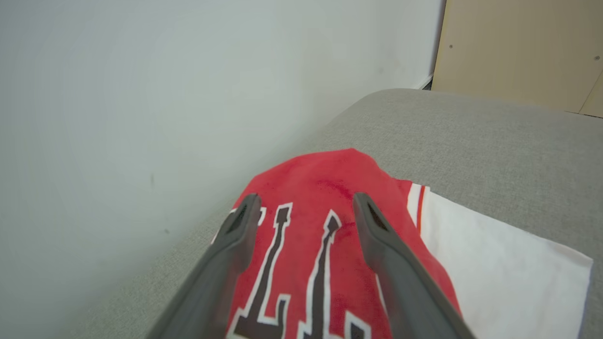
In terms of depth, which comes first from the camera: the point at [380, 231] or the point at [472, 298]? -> The point at [380, 231].
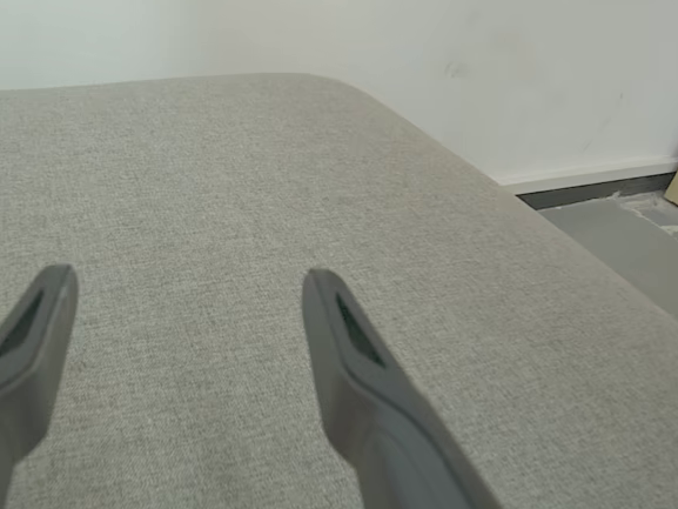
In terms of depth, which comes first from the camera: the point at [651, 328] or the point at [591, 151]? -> The point at [651, 328].
